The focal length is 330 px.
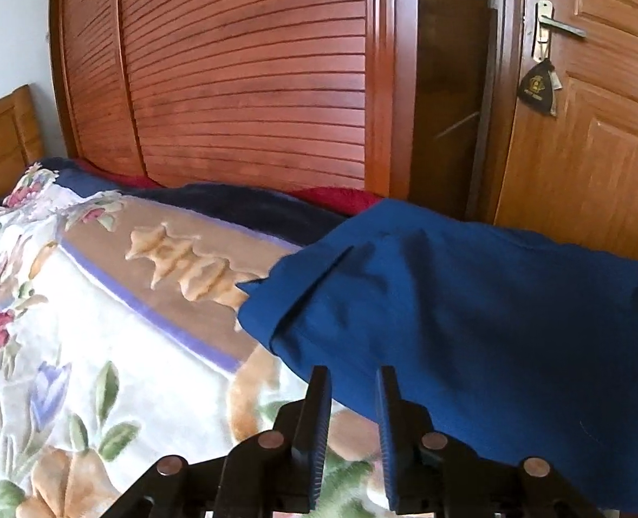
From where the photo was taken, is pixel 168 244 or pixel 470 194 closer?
pixel 168 244

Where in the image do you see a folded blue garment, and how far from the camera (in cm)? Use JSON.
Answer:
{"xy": [471, 342], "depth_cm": 17.9}

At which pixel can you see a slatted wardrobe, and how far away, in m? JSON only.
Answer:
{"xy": [254, 67], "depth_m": 0.432}

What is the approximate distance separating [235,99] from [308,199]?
0.213 meters

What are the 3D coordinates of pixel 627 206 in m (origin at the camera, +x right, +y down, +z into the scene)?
(0.764, -0.164, 0.565)

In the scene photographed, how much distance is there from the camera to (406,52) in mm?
311

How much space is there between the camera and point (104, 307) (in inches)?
13.18

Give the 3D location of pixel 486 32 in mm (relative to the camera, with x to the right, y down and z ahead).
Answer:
(354, -534, 561)

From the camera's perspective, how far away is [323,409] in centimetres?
9.2

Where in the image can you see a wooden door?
(633, 121)

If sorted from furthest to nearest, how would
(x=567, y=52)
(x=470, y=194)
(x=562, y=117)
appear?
(x=470, y=194) > (x=562, y=117) > (x=567, y=52)

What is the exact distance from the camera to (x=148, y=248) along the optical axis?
0.385 m

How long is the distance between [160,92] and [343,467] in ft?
2.325

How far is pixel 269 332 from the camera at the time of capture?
203 millimetres

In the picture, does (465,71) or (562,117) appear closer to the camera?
(465,71)

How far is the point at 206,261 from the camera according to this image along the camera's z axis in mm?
359

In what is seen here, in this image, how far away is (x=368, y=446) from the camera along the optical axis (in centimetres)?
19.1

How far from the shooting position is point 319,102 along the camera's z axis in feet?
1.350

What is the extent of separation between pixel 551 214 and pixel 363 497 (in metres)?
0.866

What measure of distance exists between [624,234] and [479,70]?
563mm

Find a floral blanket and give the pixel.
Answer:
[65, 365]
